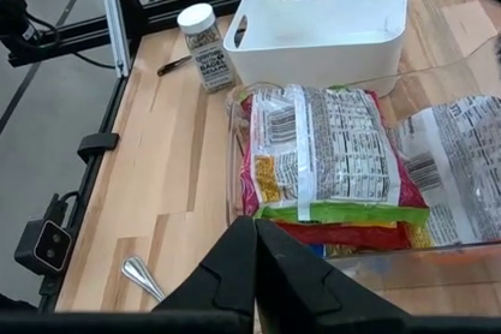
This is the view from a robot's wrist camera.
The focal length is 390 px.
true length of the spice shaker (metres) = 0.11
the spice shaker_width (metres) = 0.04
sensor-to-small metal spoon distance (metres) = 0.40
